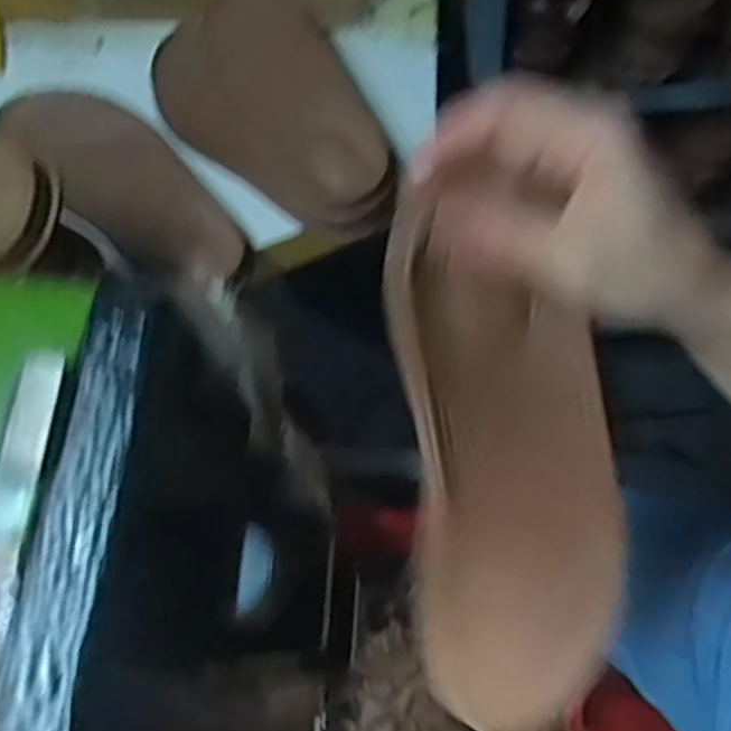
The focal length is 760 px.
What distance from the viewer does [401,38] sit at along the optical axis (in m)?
0.62

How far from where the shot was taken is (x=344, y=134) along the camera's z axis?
53.0cm

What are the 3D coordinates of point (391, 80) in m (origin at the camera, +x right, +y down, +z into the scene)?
(0.025, -0.229, 0.614)

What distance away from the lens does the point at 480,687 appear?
13.39 inches

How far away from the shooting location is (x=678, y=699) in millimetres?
549

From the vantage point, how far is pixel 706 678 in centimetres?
50.7

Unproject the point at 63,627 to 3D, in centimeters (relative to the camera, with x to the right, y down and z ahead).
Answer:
(-3.4, 3.0, 9.1)

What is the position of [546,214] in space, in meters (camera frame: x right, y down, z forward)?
(0.067, -0.055, 0.269)

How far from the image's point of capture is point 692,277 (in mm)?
272

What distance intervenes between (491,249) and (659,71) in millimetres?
555

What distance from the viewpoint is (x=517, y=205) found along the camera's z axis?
0.27 metres

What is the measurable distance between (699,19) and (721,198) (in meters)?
0.29

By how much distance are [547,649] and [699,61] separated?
2.036 ft

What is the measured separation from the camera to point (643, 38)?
685 millimetres

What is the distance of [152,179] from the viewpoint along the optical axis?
556mm

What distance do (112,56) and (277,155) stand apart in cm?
22.2

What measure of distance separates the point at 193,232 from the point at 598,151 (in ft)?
1.14
